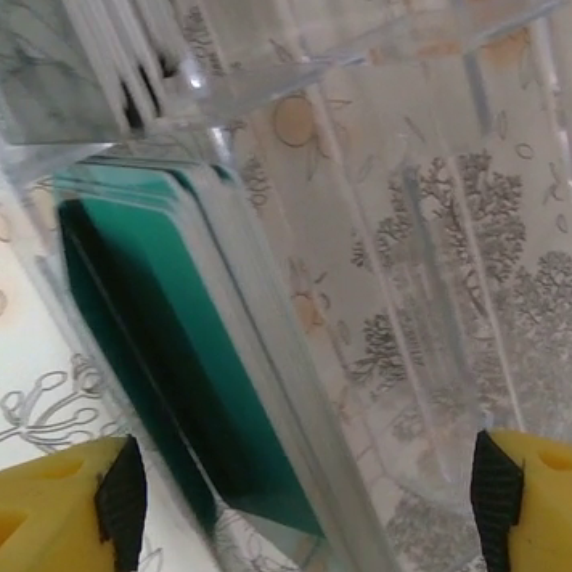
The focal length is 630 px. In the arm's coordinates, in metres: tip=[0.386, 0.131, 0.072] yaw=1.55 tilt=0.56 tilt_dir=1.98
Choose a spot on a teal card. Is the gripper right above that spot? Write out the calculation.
Teal card: pixel (187, 354)
Where the gripper would land: (300, 452)
Error right in the image ≈ -0.011 m
Error up in the image ≈ 0.012 m
Image right, in the arm's axes = (cos(yaw), sin(yaw)) = (cos(1.55), sin(1.55)) = (0.021, 1.000)
Image up, in the arm's axes = (-sin(yaw), cos(yaw)) = (-1.000, 0.021)
Move = error right × image right + error up × image up = -0.011 × (0.021, 1.000) + 0.012 × (-1.000, 0.021) = (-0.012, -0.011) m
Target = tip + move = (0.386, 0.131) + (-0.012, -0.011) = (0.374, 0.120) m
Distance to move = √((-0.012)² + (-0.011)²) = 0.016 m
Lined up (within 0.02 m)? 0.016 < 0.02, so yes
